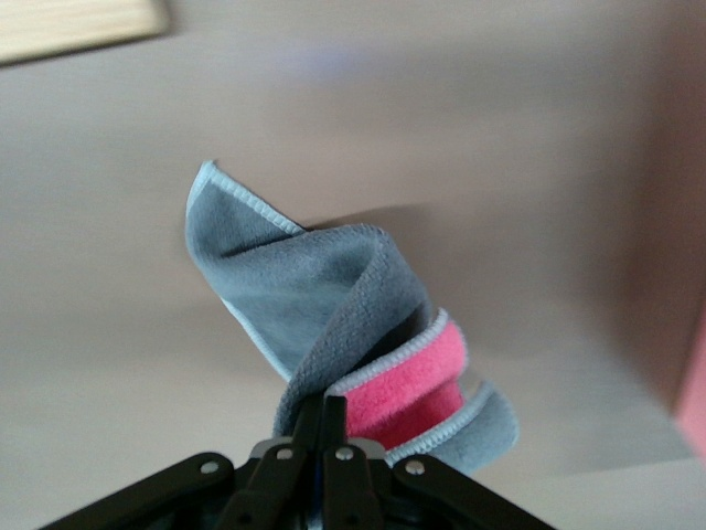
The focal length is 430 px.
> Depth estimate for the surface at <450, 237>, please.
0.23 metres.
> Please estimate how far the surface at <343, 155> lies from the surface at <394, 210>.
0.04 metres.
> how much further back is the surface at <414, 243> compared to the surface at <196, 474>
0.12 metres.
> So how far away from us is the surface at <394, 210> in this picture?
0.22 metres.
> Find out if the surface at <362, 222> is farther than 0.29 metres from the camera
No.
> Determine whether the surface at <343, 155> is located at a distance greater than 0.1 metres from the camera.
Yes.
